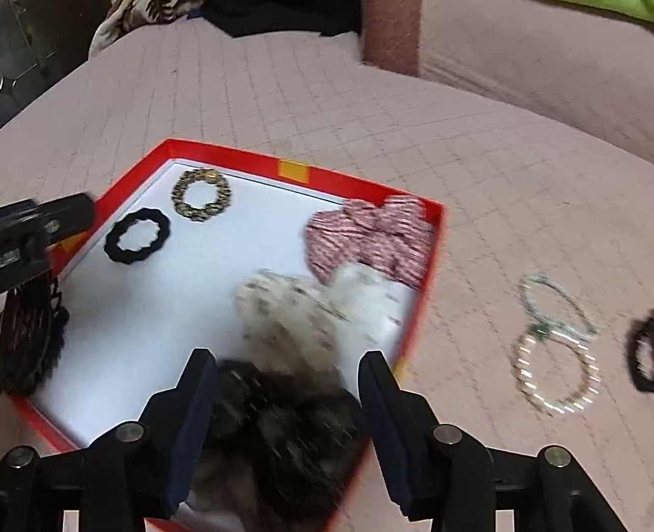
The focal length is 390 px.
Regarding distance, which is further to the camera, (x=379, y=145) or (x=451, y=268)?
(x=379, y=145)

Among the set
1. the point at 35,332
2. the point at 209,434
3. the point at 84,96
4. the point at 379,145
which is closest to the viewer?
the point at 209,434

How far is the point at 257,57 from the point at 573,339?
0.514 m

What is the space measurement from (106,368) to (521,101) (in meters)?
0.560

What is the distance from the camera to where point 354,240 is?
0.811 feet

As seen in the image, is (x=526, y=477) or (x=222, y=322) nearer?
(x=526, y=477)

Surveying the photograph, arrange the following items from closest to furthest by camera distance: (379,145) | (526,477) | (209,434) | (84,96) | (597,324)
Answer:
(526,477) → (209,434) → (597,324) → (379,145) → (84,96)

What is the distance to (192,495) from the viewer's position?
15.3 centimetres

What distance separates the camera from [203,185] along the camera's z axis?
0.314 meters

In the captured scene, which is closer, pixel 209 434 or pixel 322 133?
pixel 209 434

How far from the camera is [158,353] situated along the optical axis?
0.222m

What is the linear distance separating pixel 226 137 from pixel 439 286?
264 millimetres

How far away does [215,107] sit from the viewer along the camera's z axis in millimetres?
420

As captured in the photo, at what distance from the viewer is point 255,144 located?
0.370 m

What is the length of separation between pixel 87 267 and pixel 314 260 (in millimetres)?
181

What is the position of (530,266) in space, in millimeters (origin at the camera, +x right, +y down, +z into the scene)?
(162, 1, 274)

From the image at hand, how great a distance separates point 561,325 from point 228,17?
2.220 feet

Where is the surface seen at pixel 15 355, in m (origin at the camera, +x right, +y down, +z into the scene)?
(-0.195, 0.059, 0.179)

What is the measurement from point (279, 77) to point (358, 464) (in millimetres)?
456

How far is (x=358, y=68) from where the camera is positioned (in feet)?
1.616

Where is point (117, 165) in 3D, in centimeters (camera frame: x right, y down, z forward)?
(-22.2, -10.8, 35.6)

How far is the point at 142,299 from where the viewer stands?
0.246 meters

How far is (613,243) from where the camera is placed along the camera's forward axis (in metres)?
0.286
